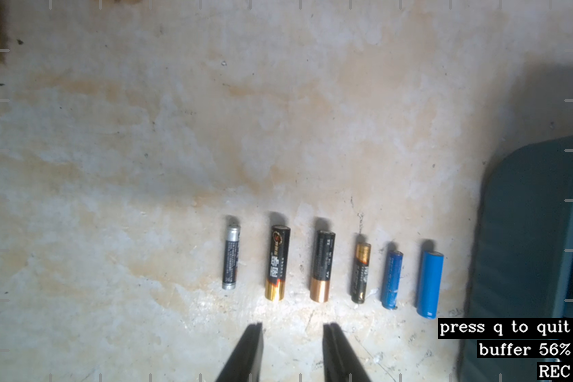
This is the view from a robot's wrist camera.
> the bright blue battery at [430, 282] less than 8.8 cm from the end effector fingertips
No.
